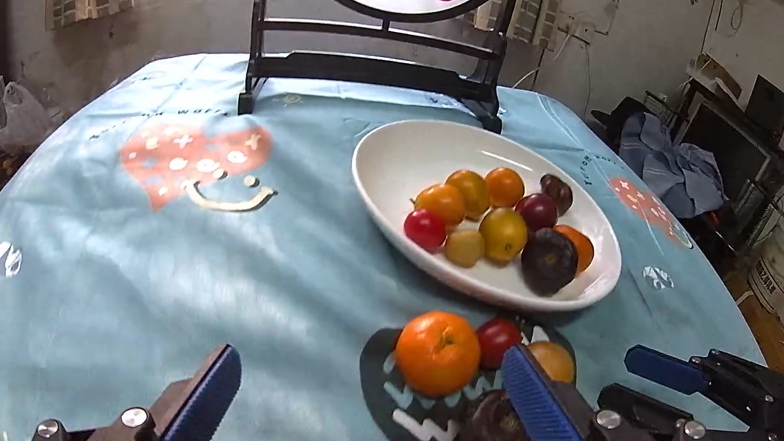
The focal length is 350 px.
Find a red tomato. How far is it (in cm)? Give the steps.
Position in the image: (425, 228)
Edges: (407, 216), (444, 241)
Size in pixels = sqrt((444 - 407)**2 + (241 - 216)**2) = 45 px
True size ~ 3.1 cm
Distance = focal length * true size / size in pixels = 350 * 3.1 / 45 = 24.1 cm
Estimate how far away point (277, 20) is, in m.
0.377
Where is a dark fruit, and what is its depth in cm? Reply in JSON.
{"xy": [547, 256], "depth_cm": 22.9}
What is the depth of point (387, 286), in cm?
22.3
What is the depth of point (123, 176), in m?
0.248
